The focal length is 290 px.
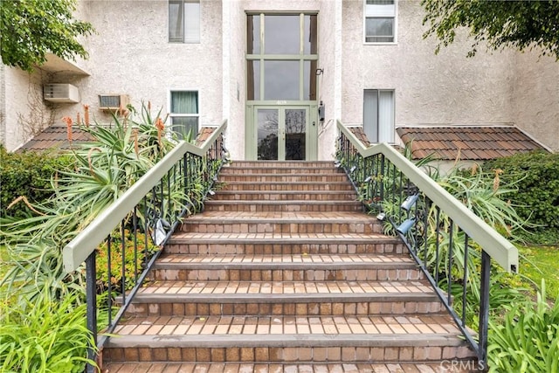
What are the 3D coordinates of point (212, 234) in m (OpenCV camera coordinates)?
(-0.80, 0.58, 3.52)

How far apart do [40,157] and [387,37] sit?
8.58 metres

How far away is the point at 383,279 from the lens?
2.87 metres

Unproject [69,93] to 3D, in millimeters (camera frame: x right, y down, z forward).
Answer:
(-5465, -2431, 7617)

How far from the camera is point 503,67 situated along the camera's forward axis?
314 inches

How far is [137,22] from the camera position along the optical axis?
317 inches

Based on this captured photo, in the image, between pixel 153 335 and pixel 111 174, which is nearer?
pixel 153 335

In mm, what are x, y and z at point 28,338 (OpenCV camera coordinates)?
(-1553, 940, 1811)

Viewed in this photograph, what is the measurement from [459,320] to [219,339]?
187 cm

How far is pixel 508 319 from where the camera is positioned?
2100 millimetres

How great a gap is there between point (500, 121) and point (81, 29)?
1053 centimetres

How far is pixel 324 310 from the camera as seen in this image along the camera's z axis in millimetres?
2504

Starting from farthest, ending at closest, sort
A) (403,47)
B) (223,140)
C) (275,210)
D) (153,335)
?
(403,47)
(223,140)
(275,210)
(153,335)

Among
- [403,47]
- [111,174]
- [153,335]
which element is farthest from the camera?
[403,47]

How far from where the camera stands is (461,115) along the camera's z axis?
317 inches

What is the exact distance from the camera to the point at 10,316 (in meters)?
2.32

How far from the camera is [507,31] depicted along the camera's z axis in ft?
18.4

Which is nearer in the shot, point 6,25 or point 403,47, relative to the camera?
point 6,25

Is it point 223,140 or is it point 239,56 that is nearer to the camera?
point 223,140

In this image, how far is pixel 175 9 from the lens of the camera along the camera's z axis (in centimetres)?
819

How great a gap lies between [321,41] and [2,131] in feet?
26.9

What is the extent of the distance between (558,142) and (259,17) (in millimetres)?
8500

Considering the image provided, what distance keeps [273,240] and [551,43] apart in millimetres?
6230
